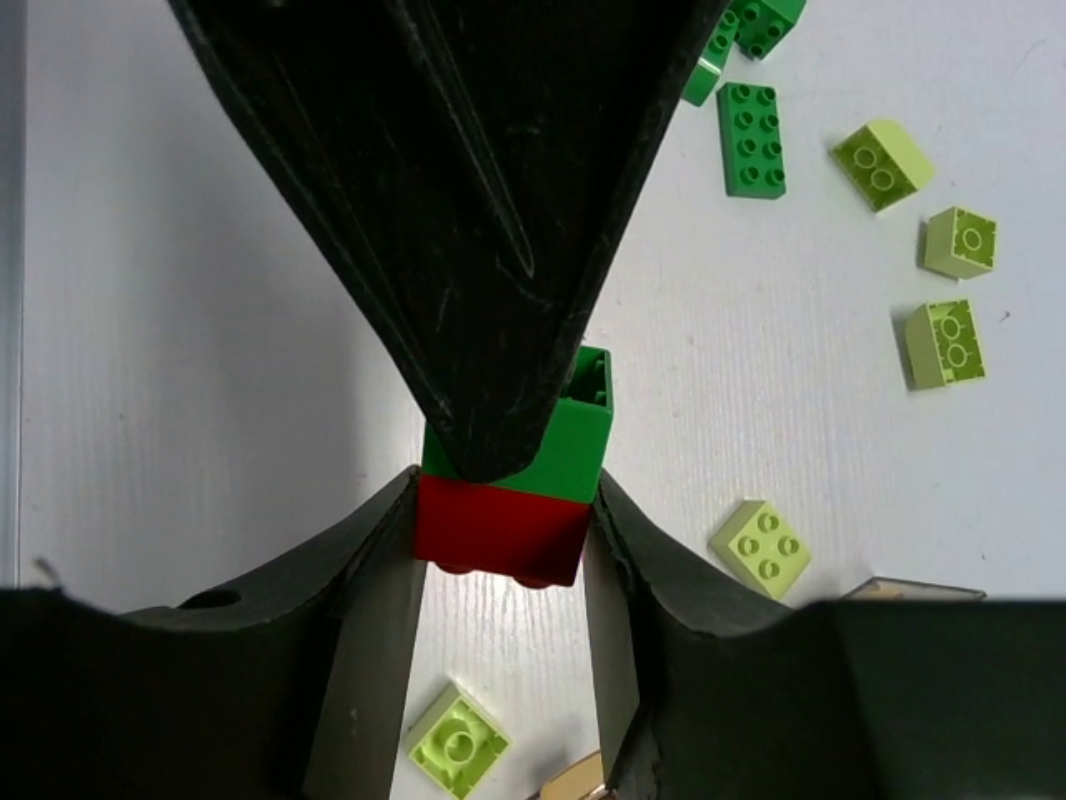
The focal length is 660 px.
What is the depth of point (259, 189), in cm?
29.7
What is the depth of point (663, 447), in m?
0.335
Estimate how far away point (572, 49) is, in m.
0.079
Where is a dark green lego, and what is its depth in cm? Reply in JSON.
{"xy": [750, 124], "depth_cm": 35.8}
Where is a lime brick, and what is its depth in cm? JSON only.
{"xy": [757, 542], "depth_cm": 31.8}
